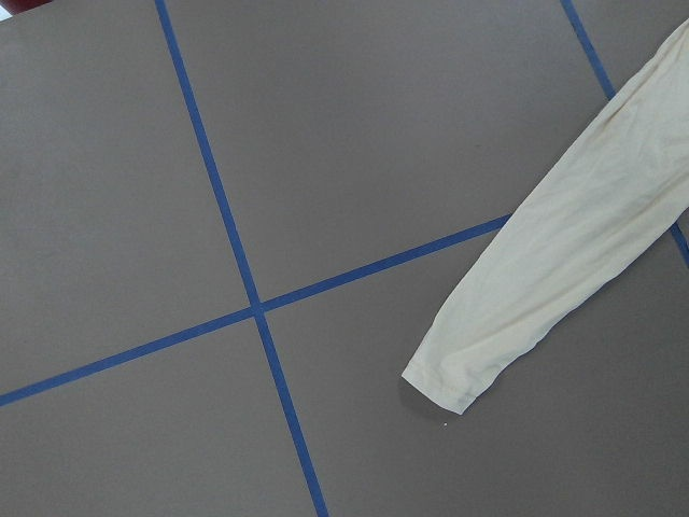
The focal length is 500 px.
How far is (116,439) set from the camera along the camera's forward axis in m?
0.473

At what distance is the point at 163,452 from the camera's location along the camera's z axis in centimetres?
46.9

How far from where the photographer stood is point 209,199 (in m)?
0.506

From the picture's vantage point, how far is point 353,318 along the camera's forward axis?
480mm

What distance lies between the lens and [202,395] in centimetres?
47.5

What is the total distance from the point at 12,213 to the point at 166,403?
0.841 ft

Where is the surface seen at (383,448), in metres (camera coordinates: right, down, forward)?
(0.035, 0.171, 0.459)

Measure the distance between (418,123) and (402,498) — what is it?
1.175ft

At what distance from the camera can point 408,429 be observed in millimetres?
461

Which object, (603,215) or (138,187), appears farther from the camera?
(138,187)

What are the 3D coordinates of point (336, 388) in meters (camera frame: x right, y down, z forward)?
(-0.008, 0.119, 0.470)

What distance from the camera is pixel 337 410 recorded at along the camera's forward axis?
0.467m

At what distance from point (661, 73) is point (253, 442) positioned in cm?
53.3

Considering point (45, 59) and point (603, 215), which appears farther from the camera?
point (45, 59)

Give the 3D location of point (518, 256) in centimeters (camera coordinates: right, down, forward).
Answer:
(16.4, -0.4, 47.5)

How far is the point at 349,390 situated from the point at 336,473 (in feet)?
0.245

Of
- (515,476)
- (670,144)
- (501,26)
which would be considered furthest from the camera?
(501,26)

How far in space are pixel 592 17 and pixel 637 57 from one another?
0.062 m

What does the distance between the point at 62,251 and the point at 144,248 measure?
0.085 metres

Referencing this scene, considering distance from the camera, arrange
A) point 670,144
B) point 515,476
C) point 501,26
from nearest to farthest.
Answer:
point 515,476, point 670,144, point 501,26

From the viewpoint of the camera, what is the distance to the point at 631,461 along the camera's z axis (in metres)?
0.445

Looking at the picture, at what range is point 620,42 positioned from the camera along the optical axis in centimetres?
50.8

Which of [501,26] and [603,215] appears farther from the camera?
[501,26]
